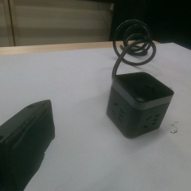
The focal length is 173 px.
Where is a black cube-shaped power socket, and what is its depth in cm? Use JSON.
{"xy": [139, 103], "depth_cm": 18.1}
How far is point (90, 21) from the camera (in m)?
1.629
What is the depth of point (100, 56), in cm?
41.3
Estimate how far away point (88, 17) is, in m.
1.597
